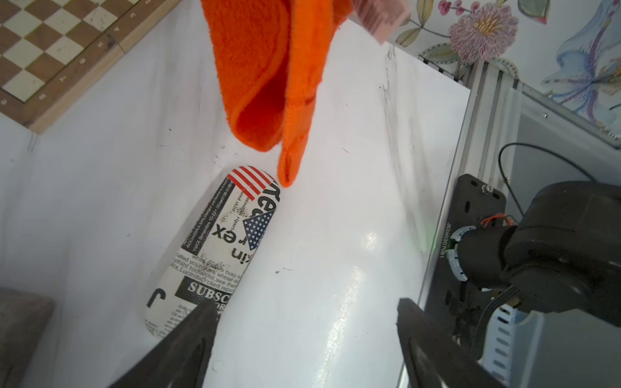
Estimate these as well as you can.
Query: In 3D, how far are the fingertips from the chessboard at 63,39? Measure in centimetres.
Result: 36.0
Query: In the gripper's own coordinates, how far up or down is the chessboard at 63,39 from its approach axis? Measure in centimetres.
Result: 11.7 up
